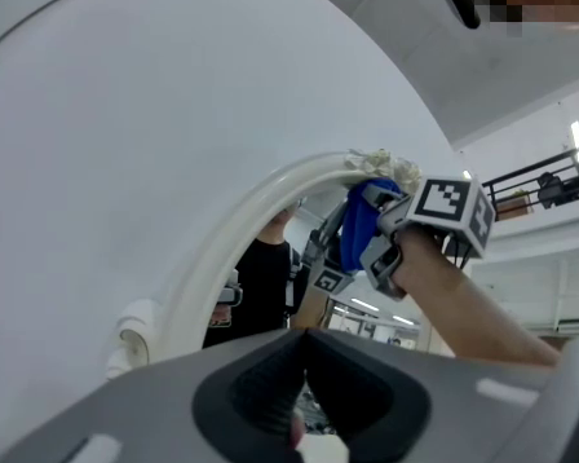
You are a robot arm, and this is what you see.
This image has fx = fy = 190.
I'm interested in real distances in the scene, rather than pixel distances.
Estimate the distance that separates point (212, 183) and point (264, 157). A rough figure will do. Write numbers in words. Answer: Nine centimetres
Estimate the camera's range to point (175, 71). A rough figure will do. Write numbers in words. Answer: Twenty-seven centimetres
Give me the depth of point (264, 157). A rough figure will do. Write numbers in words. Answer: Twenty-nine centimetres
